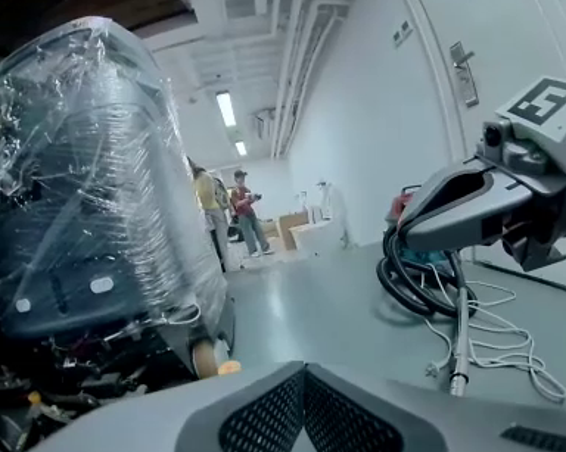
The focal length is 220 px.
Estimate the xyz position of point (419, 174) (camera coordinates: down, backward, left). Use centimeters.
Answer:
(-38.0, -137.9, -93.0)

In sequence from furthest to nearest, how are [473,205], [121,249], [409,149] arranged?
[409,149] > [121,249] > [473,205]

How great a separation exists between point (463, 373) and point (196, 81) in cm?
371.0

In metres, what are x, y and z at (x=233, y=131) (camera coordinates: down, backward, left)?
(-2.008, -4.616, 1.052)

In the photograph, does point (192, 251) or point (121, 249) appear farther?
point (192, 251)

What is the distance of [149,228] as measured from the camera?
1.516ft

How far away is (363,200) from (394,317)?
181.0cm

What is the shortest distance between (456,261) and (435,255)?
136 millimetres

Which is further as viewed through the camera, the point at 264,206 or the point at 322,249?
the point at 264,206

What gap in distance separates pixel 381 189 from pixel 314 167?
2.172m

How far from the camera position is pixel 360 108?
1.985 metres

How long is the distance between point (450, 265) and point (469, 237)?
3.002ft

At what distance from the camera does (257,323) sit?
3.062 ft

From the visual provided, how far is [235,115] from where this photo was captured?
159.35 inches

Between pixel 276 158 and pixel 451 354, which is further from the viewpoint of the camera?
pixel 276 158

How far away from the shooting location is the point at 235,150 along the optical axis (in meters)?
5.490

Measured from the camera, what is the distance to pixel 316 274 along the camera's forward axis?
1471 mm

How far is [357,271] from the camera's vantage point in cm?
134.8

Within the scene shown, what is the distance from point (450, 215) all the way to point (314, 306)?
92.8 centimetres

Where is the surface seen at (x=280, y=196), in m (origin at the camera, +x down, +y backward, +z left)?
(-0.704, -5.312, 0.056)

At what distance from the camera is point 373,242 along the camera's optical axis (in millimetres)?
2256

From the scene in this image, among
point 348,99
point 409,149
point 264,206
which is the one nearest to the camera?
point 409,149

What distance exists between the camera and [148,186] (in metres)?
0.476
